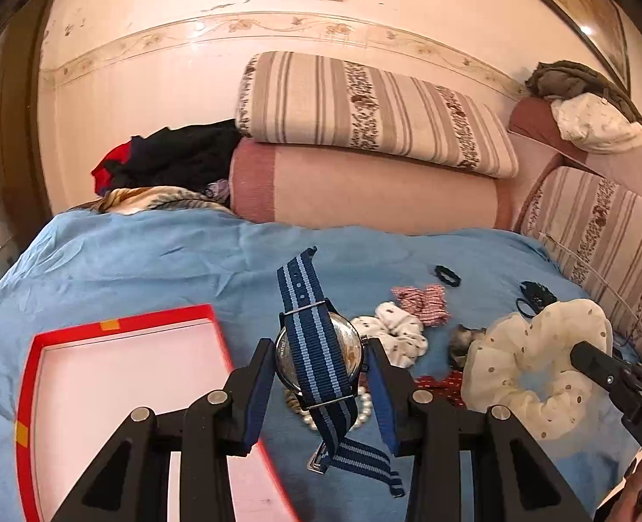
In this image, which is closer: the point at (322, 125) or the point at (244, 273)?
the point at (244, 273)
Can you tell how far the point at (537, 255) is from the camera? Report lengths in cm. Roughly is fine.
about 59 cm
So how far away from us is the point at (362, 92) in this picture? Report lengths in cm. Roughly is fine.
about 53 cm
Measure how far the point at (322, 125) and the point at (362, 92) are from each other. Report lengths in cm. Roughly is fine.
about 16 cm
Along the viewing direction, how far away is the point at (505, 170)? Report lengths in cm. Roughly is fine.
about 58 cm
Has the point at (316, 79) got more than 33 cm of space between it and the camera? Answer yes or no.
yes
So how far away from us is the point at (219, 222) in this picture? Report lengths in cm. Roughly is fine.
about 53 cm
